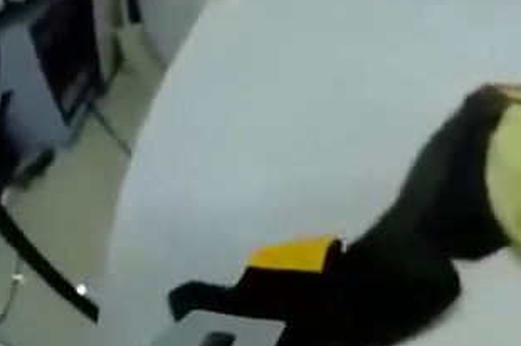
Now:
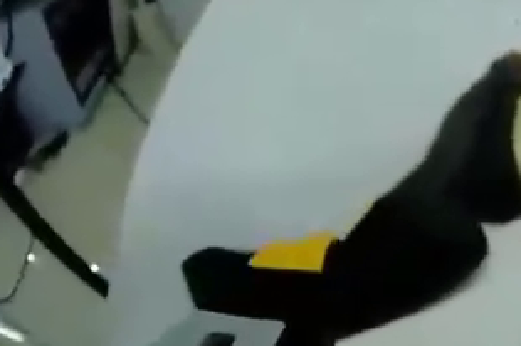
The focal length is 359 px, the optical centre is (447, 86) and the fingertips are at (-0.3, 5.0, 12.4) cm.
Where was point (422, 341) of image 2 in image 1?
out of view
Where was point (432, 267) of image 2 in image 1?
[408, 304]
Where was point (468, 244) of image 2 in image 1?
[439, 283]
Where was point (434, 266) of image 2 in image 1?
[409, 302]
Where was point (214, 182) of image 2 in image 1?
[197, 211]
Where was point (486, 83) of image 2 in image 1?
[459, 117]
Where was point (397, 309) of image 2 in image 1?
[375, 343]
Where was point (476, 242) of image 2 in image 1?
[447, 281]
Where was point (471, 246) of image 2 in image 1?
[442, 285]
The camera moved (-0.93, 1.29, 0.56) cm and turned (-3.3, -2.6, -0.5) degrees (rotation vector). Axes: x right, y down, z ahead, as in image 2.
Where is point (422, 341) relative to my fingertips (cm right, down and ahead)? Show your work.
In image 1: out of view, so can't triangulate
Estimated depth ≈ 16.7 cm
Right of the camera ≈ -1.4 cm
Down from the camera ≈ 14.7 cm
From the fingertips = (right, down, depth) − fingertips = (-1.4, 14.7, 16.7) − (-0.3, 5.0, 12.4) = (-1.1, 9.7, 4.3) cm
If I closed now, would that point be between the fingertips? no
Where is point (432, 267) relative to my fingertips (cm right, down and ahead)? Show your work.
In image 1: (408, 304)
Lens distortion: too large to triangulate
Estimated depth ≈ 19.5 cm
Right of the camera ≈ -0.9 cm
Down from the camera ≈ 10.9 cm
From the fingertips = (right, down, depth) − fingertips = (-0.9, 10.9, 19.5) − (-0.3, 5.0, 12.4) = (-0.6, 5.9, 7.1) cm
If I closed now, would that point be between the fingertips? no
